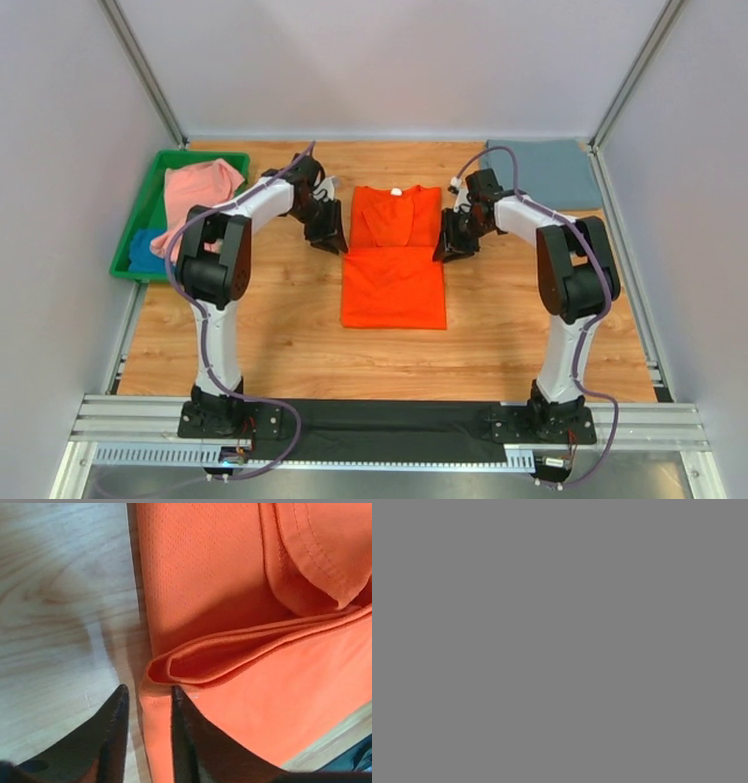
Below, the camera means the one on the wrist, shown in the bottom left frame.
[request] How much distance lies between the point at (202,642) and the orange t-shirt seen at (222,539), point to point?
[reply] The distance is about 4.5 cm.
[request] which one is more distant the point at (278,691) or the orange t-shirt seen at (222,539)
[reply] The point at (278,691), by depth.
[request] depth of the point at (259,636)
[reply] Its depth is about 17.7 cm.
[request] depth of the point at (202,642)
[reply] I'd say 16.5 cm.
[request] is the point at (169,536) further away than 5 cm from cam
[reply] yes
